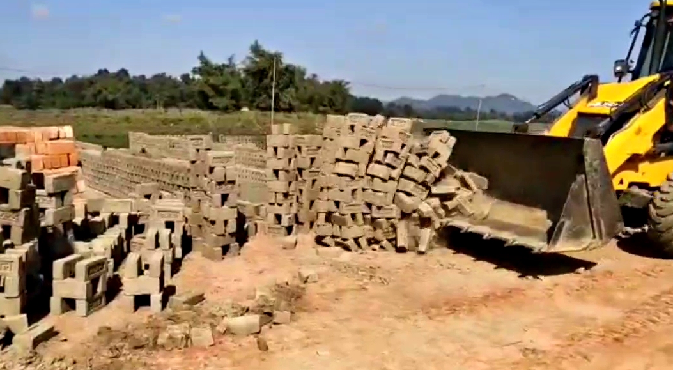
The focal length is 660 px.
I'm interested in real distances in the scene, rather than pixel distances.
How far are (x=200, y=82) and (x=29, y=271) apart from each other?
3468cm

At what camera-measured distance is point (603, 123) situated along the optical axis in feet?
26.8

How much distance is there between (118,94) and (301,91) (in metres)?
11.1

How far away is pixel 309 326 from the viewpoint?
6.00 meters

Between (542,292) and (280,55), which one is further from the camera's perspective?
(280,55)

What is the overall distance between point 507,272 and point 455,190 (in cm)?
151

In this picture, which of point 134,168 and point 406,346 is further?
point 134,168

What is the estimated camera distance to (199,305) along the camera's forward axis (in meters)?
6.57

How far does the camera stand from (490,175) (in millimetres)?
9060

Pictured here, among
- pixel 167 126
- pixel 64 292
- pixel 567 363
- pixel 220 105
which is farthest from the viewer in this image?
pixel 220 105

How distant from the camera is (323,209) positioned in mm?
9203

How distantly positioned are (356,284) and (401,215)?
1623 mm

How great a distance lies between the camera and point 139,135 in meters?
15.2

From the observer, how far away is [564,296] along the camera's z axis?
6.88 m

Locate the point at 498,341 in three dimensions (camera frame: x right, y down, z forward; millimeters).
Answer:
(1371, 1328, 5648)

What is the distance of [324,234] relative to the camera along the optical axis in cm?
921

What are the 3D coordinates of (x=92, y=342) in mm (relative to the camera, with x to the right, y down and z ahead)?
(-2064, 1329, 5593)

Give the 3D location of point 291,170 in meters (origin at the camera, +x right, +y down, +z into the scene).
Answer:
(-0.67, -0.21, 9.80)

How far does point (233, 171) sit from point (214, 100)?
30727 millimetres

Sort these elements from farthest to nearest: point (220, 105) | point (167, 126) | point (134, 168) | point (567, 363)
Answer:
1. point (220, 105)
2. point (167, 126)
3. point (134, 168)
4. point (567, 363)

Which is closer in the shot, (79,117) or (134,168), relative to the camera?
(134,168)

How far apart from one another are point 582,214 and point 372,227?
2742 millimetres

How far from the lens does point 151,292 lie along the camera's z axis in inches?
252
